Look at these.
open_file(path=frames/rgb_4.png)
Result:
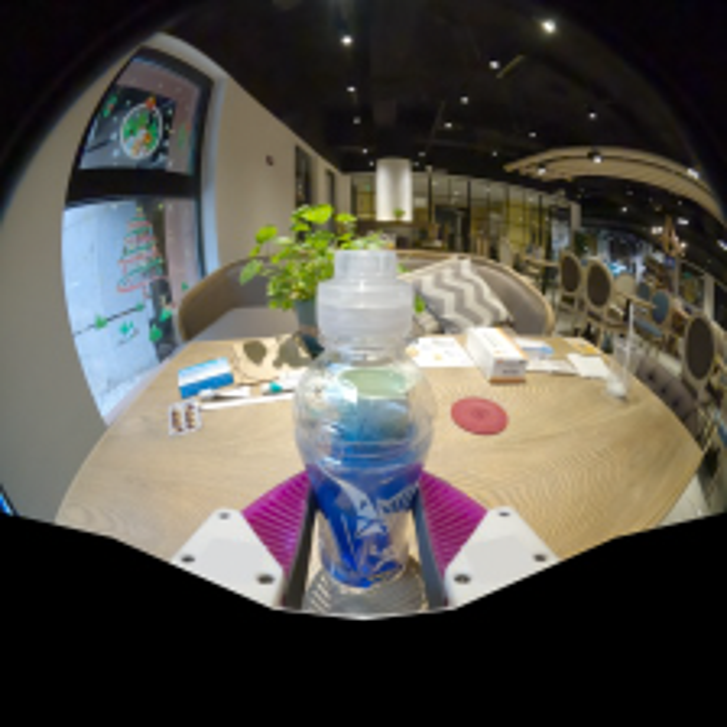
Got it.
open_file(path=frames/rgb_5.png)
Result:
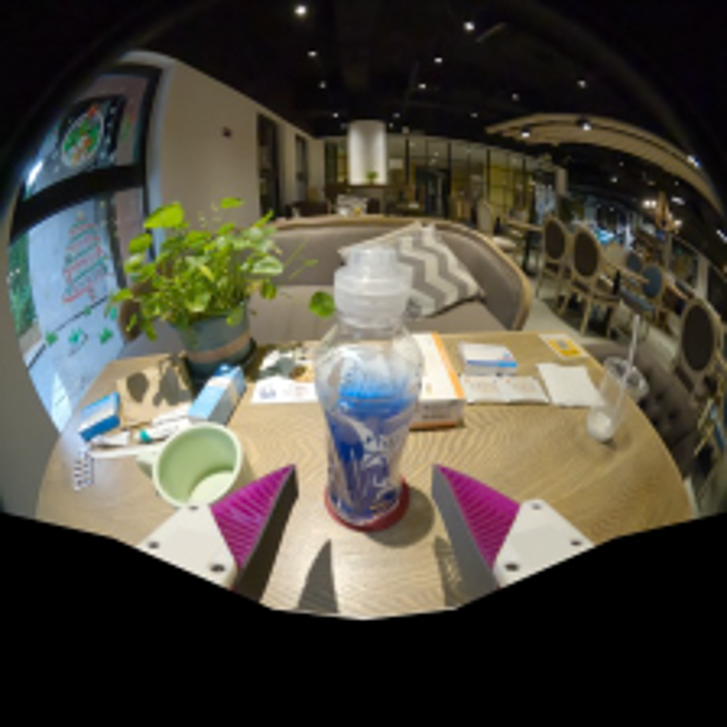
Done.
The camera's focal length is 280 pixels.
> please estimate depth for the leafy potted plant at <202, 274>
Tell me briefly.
Depth: 33 cm.
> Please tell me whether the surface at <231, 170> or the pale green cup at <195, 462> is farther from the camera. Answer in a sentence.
The surface at <231, 170> is further away.
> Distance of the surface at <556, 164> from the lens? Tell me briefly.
394 cm from the camera.
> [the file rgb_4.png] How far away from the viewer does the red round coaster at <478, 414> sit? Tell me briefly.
Maybe 40 cm.
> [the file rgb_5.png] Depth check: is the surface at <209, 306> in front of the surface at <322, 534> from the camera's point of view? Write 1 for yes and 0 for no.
0
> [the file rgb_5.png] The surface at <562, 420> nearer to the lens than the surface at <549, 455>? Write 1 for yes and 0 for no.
0
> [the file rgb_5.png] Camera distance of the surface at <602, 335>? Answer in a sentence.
It's 210 cm away.
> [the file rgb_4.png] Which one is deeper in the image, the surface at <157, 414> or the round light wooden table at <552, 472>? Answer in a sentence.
The surface at <157, 414> sits farther back.
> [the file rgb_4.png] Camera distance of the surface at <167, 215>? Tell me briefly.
Around 113 cm.
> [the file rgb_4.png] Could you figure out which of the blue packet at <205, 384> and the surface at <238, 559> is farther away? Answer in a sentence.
The blue packet at <205, 384> sits farther back.
